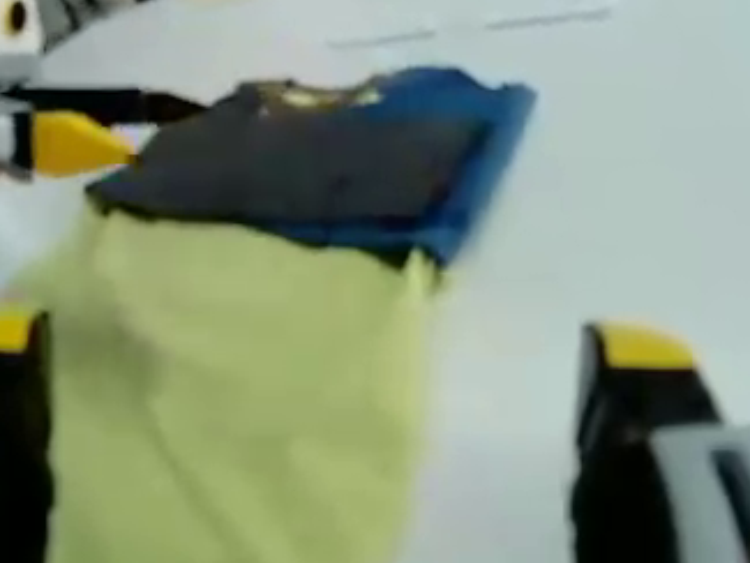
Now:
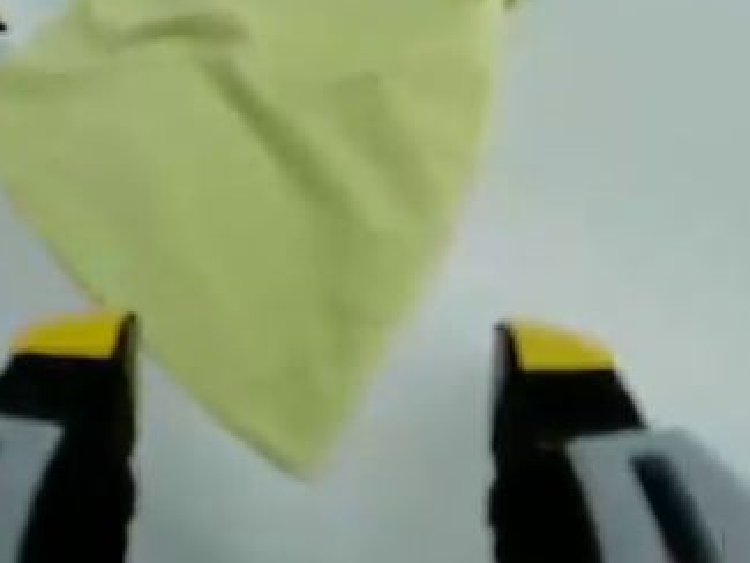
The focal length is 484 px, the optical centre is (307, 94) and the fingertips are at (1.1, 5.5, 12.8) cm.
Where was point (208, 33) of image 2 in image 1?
[126, 358]
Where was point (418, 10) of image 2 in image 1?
[337, 315]
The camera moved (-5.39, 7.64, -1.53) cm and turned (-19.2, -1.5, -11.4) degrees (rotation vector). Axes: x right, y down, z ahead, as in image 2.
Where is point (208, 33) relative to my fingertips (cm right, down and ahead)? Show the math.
Match in image 1: (126, 358)
Lens distortion: too large to triangulate
Depth by eye: about 27.5 cm
Right of the camera: about -5.8 cm
Down from the camera: about -3.6 cm
Offset = (right, down, depth) - fingertips = (-5.8, -3.6, 27.5) - (1.1, 5.5, 12.8) = (-6.9, -9.1, 14.7) cm
Between the fingers? no
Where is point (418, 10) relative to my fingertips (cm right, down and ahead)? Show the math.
Match in image 1: (337, 315)
Lens distortion: too large to triangulate
Depth by eye: about 24.5 cm
Right of the camera: about 5.8 cm
Down from the camera: about -4.4 cm
Offset = (right, down, depth) - fingertips = (5.8, -4.4, 24.5) - (1.1, 5.5, 12.8) = (4.7, -9.9, 11.7) cm
Between the fingers? no
